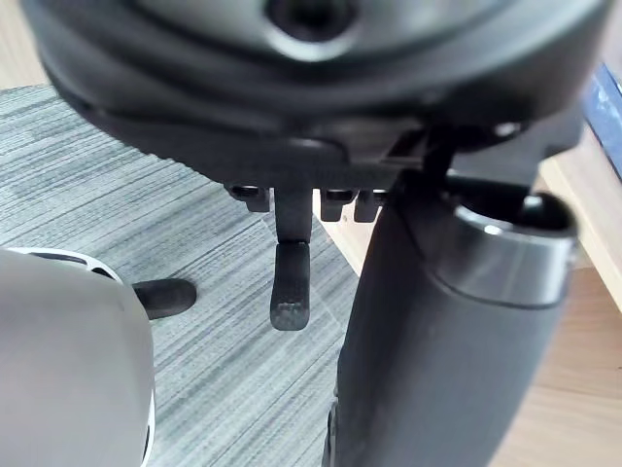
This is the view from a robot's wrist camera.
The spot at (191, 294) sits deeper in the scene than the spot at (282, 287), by 39.5 cm.
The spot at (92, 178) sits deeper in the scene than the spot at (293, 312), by 37.4 cm.
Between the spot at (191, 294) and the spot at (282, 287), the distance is 45.7 cm.
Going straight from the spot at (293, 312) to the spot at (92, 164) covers 57.0 cm.
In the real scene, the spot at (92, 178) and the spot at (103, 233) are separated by 9.9 cm, point to point.
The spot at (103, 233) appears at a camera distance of 49.6 cm.
